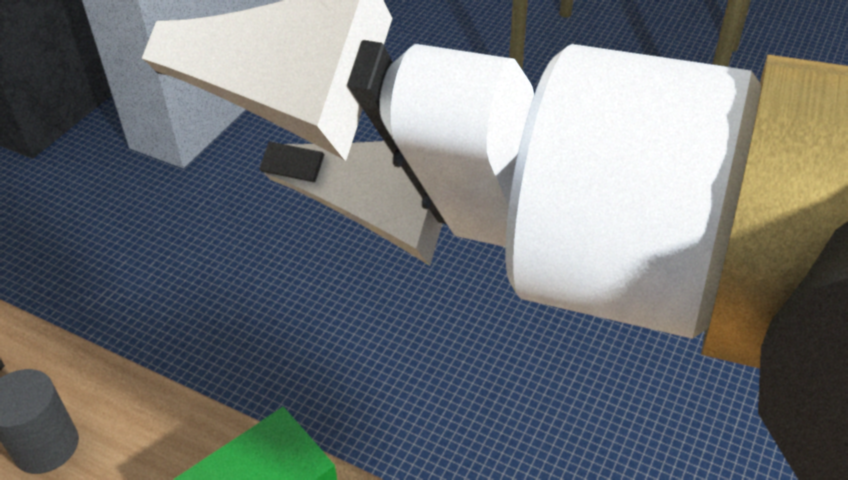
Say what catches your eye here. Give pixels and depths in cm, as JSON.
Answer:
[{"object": "cylinder", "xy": [35, 422], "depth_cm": 53.4}]

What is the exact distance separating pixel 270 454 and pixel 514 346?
0.98m

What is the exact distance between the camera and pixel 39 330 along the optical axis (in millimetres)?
645

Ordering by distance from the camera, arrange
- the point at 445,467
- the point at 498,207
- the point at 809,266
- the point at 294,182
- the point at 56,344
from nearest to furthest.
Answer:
the point at 809,266 < the point at 498,207 < the point at 294,182 < the point at 56,344 < the point at 445,467

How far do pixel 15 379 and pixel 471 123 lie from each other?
44.2cm

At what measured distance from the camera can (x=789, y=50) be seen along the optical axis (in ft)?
6.64

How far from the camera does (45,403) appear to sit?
53.9 cm

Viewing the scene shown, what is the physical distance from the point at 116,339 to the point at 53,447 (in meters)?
0.97

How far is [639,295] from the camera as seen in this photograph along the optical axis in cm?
22.0

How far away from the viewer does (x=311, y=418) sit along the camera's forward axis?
1.37m

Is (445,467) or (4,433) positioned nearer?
(4,433)

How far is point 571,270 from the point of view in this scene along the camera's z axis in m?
0.22

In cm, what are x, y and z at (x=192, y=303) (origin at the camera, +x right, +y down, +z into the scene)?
(-38.8, 10.6, 153.5)

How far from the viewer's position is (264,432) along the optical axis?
1.696 ft

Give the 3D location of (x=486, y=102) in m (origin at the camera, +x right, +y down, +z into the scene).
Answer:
(0.014, -0.031, 0.207)

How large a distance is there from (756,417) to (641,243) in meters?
1.26

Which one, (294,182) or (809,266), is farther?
(294,182)

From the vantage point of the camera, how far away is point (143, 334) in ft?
4.89
